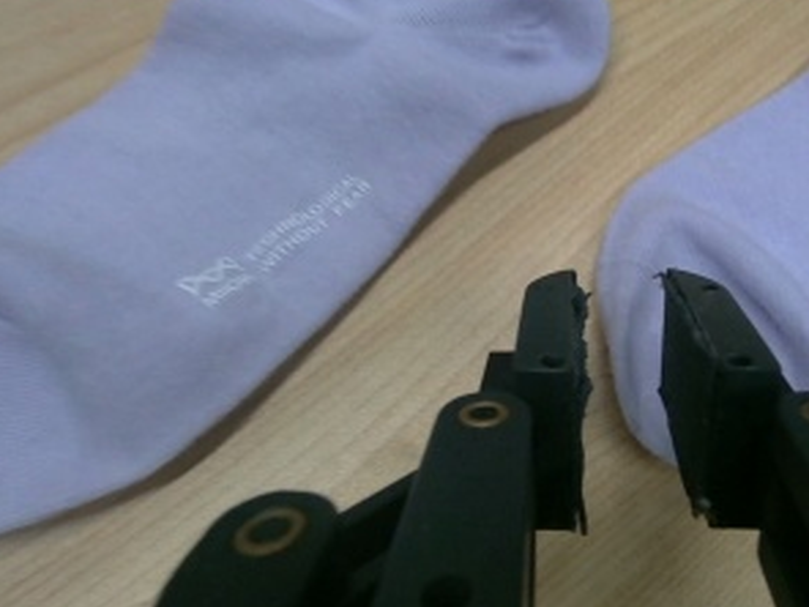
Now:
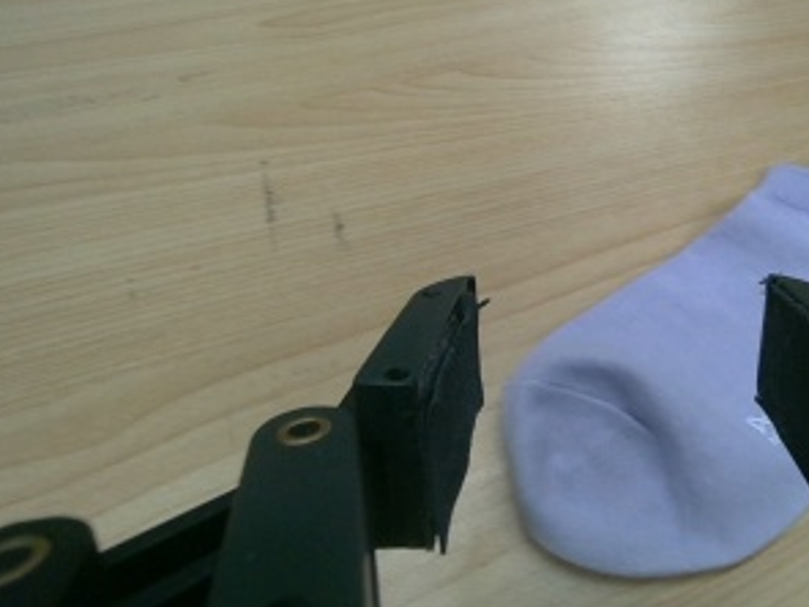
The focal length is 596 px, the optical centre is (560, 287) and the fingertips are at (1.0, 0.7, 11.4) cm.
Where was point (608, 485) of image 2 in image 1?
out of view
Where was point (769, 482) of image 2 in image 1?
[183, 361]
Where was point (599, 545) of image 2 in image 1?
out of view
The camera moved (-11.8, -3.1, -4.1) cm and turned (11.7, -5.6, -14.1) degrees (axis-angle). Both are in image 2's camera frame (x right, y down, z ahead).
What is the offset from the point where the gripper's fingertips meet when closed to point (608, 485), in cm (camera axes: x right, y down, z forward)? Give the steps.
In image 1: out of view, so can't triangulate
Estimated depth ≈ 15.2 cm
Right of the camera = (x - centre x) * depth / focal length = (608 - 560) * 15.2 / 596 = 1.2 cm
Down from the camera = (y - centre y) * depth / focal length = (485 - 287) * 15.2 / 596 = 5.0 cm
Offset = (right, down, depth) - fingertips = (1.2, 5.0, 15.2) - (1.0, 0.7, 11.4) = (0.2, 4.3, 3.8) cm
Between the fingers? no
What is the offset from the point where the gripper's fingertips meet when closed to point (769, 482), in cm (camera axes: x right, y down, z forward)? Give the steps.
In image 1: (183, 361)
Lens distortion: small
Corrected for the turn = (183, 361) rotated by (-11.7, 5.6, 14.1) degrees = (229, 394)
Parallax in x = 229 - 769 = -540 px
Pixels from centre = 229 - 560 = -331 px
Depth = (focal length * move right - pixels from centre * move ahead) / parallax = (596 * (-11.8) - (-331) * (-4.1)) / (-540) = (-7032.8 - 1357.1) / (-540) = -8389.9 / (-540) = 15.5 cm
Right of the camera = (x - centre x) * depth / focal length = (769 - 560) * 15.5 / 596 = 5.4 cm
Down from the camera = (y - centre y) * depth / focal length = (482 - 287) * 15.5 / 596 = 5.1 cm
Offset = (right, down, depth) - fingertips = (5.4, 5.1, 15.5) - (1.0, 0.7, 11.4) = (4.4, 4.4, 4.1) cm
Between the fingers? no
